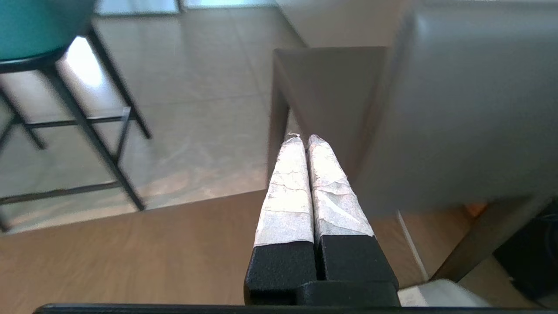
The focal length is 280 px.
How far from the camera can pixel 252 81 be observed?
1.563 metres

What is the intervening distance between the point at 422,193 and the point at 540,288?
825mm

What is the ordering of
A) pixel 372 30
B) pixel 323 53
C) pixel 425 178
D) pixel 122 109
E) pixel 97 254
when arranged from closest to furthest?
pixel 425 178, pixel 323 53, pixel 97 254, pixel 372 30, pixel 122 109

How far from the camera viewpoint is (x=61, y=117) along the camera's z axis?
1.265 metres

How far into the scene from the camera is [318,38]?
5.111 ft

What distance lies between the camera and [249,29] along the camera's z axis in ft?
6.627

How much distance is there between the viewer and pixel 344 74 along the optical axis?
1.818 ft

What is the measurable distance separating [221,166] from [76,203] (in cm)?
50.9

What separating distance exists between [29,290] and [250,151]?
81.2 cm

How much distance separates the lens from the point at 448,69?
0.715ft

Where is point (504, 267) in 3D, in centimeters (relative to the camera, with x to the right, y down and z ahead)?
(72.6, 34.7, 91.9)

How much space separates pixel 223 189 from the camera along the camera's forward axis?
1.058 meters

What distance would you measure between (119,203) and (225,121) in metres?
0.564

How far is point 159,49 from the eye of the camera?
5.706ft

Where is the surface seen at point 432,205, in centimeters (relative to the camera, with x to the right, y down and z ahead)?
(20.3, 5.9, 38.0)

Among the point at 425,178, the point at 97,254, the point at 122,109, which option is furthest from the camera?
the point at 122,109

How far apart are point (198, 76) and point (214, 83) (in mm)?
113

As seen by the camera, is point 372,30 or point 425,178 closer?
point 425,178

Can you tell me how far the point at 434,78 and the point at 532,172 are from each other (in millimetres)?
276

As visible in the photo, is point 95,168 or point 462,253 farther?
point 95,168

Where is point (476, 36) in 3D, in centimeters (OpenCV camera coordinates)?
(14.0, -8.9, 20.2)

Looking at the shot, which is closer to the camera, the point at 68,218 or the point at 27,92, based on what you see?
the point at 68,218

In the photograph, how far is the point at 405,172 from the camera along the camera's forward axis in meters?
0.307
